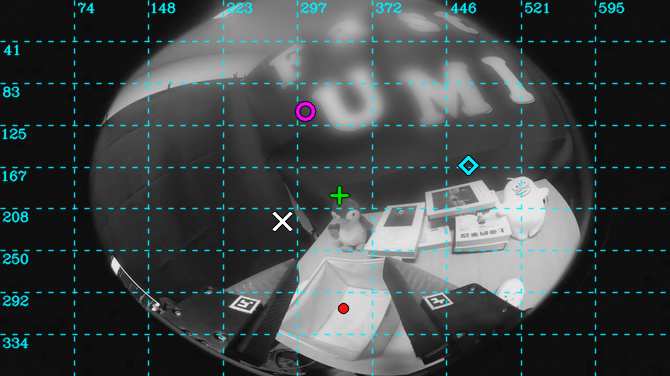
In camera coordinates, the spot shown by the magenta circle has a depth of 83.6 centimetres.
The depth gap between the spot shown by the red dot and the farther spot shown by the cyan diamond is 23.8 centimetres.
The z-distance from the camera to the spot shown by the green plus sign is 103.0 centimetres.
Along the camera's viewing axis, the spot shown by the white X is 106.9 centimetres out.
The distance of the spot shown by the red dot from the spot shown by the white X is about 80.7 centimetres.
